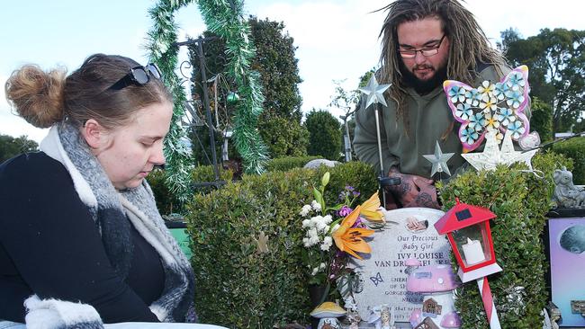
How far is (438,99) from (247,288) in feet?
7.51

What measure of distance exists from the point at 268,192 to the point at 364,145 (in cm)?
192

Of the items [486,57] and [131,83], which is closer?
[131,83]

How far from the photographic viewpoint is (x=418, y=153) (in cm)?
470

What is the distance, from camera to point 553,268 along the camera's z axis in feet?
13.2

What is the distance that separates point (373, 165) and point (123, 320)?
3597mm

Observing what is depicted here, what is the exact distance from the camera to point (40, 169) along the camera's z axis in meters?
1.91

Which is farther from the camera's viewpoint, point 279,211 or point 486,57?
point 486,57

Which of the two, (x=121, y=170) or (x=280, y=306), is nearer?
(x=121, y=170)

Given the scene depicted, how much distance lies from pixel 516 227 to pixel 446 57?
1.73m

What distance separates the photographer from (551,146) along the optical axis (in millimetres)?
14883

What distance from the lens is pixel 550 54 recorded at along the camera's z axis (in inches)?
1992

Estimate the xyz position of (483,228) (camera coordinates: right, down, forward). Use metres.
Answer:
(1.09, 0.37, 3.26)

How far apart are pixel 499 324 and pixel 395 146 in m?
2.01

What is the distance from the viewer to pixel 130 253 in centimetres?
218

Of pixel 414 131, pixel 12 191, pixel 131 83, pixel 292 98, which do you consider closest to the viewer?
pixel 12 191

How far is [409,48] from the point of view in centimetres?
451

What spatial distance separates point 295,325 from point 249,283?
19.7 inches

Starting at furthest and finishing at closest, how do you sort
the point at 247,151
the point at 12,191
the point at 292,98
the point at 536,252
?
the point at 292,98 → the point at 247,151 → the point at 536,252 → the point at 12,191

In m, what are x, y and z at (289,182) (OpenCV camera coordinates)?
(-0.02, 0.12, 3.87)

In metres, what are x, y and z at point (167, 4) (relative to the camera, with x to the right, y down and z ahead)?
(-1.25, -1.60, 5.75)

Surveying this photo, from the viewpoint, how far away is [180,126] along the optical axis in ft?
20.2

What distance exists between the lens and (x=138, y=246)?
7.70ft
